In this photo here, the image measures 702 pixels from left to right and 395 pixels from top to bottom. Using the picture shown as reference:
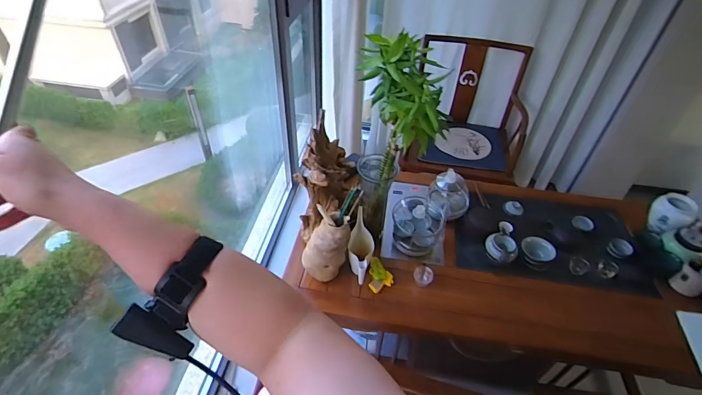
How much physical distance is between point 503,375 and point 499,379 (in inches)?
1.31

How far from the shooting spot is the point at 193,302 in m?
0.344

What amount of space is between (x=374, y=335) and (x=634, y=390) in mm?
1008

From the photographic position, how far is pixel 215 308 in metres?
0.346

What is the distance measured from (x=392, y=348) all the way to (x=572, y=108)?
4.919 feet

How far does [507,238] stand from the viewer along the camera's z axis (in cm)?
114.6

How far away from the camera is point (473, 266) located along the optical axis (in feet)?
4.033

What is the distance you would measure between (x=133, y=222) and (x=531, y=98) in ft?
6.854

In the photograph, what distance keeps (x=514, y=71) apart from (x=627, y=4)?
500 mm

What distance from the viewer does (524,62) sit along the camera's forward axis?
1.807 metres

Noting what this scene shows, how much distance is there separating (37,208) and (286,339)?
245 millimetres

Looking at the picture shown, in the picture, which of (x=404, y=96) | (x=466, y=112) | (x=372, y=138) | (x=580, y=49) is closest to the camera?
(x=404, y=96)

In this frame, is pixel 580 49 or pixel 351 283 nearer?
pixel 351 283

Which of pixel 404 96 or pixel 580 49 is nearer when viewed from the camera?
pixel 404 96

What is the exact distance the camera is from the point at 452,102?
1984mm

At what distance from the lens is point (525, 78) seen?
2013 mm

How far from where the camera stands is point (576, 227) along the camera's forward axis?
1.215 meters

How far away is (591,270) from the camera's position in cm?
112.9

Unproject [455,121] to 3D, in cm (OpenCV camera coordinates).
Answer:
(58.4, -42.1, 209.7)

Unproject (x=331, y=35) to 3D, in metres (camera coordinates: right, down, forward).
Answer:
(-0.075, -0.611, 1.419)

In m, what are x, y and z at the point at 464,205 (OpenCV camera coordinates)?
(0.371, 0.025, 1.234)

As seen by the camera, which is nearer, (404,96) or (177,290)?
(177,290)

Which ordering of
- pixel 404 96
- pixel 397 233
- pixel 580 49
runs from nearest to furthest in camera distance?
pixel 404 96 < pixel 397 233 < pixel 580 49
